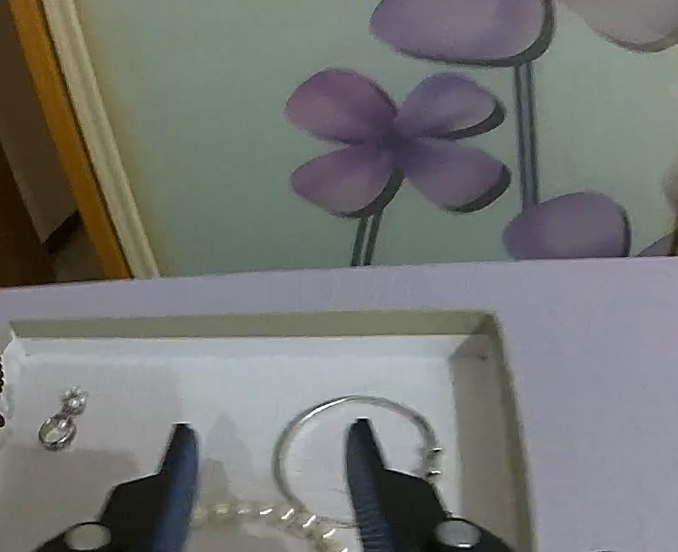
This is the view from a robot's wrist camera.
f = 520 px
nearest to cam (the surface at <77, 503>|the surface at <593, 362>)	surface at <77, 503>
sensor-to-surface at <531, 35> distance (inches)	21.0
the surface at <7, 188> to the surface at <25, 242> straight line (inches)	8.8
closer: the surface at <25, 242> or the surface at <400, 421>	surface at <400, 421>
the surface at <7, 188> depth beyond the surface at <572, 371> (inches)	53.3
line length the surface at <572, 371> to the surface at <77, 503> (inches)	9.8
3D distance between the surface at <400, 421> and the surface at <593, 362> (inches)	4.3
